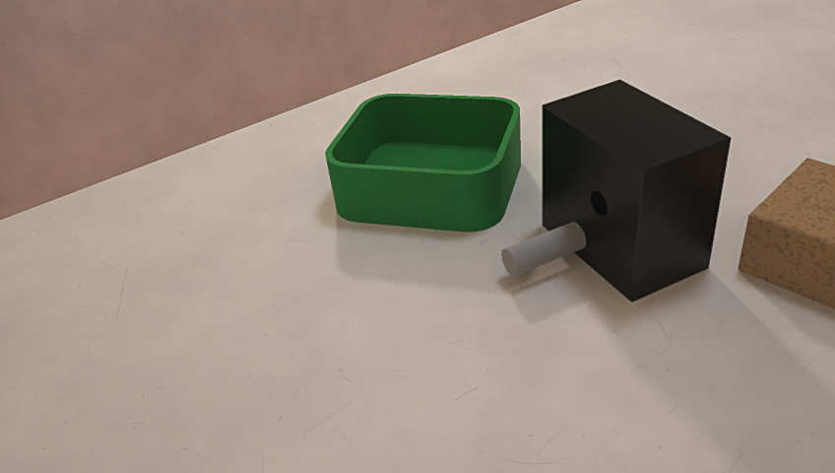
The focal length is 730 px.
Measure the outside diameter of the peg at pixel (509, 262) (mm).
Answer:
13
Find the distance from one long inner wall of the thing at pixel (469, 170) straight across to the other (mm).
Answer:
74
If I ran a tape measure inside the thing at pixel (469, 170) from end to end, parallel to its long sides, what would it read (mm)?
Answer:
84
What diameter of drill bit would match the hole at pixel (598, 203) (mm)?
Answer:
11
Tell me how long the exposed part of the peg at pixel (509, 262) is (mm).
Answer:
36
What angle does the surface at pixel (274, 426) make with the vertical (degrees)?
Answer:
90
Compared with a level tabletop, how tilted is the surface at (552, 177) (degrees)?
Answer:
90
